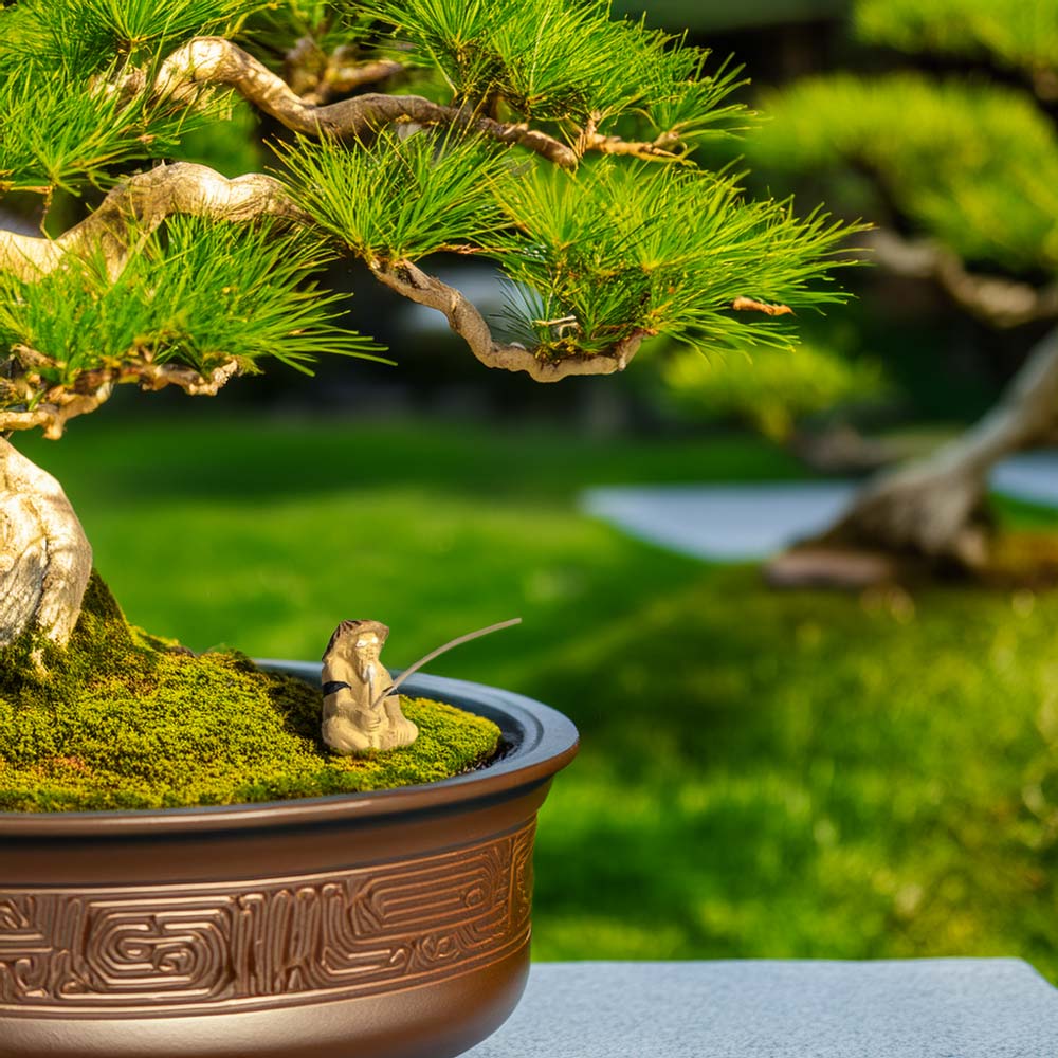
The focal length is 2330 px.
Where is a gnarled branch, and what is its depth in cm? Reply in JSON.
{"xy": [335, 113], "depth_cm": 75.0}
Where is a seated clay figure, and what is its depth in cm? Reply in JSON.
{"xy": [361, 693], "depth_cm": 69.5}
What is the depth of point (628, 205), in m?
0.696
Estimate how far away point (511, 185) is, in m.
0.706
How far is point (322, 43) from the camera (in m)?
0.822
